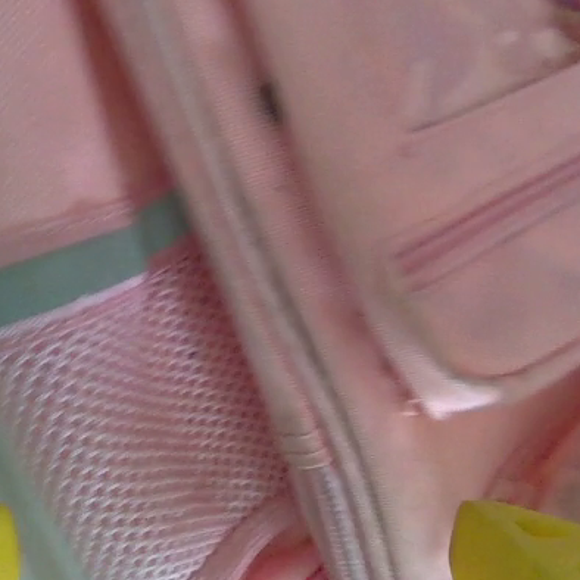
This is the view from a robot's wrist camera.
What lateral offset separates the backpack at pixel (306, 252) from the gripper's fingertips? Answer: 15 mm to the right
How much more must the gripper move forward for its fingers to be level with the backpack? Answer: around 45 mm
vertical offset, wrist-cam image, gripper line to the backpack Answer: 31 mm up
